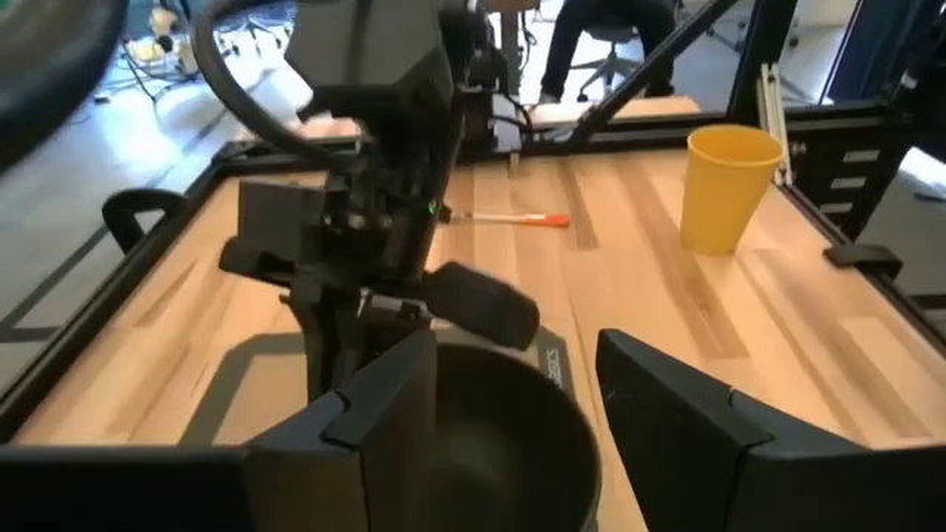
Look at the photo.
Could the gripper sweep through the whole right half of the photo and hit the yellow cup?
Yes.
Moving the yellow cup away from the photo's centre by pulling: which side is the puller on, right or left?
Right.
